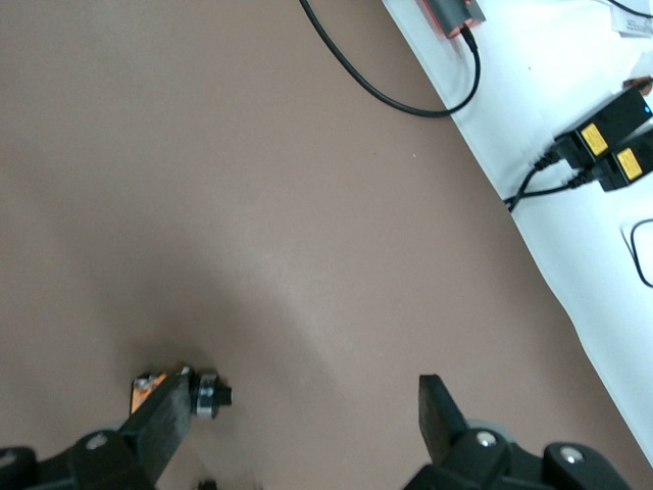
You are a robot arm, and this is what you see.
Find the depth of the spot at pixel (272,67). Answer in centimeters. Roughly 38.4 cm.
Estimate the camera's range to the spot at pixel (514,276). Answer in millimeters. Roughly 419 mm from the viewpoint.
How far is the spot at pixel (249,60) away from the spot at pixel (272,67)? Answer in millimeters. Roughly 23 mm.
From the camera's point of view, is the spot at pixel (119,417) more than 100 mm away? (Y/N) Y
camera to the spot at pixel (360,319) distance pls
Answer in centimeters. Maybe 38.0 cm.
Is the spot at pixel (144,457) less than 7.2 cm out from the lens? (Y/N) N
